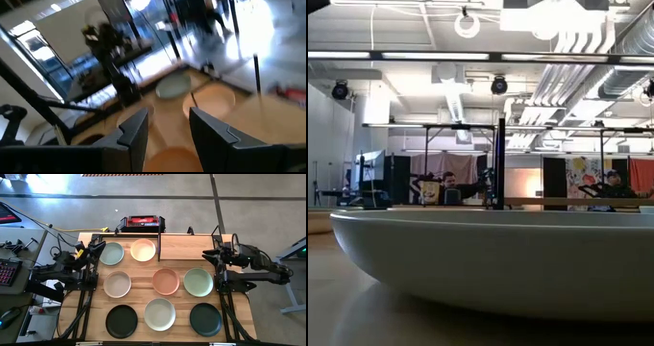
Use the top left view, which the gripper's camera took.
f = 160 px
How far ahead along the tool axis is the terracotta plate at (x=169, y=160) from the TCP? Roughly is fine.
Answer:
about 26 centimetres
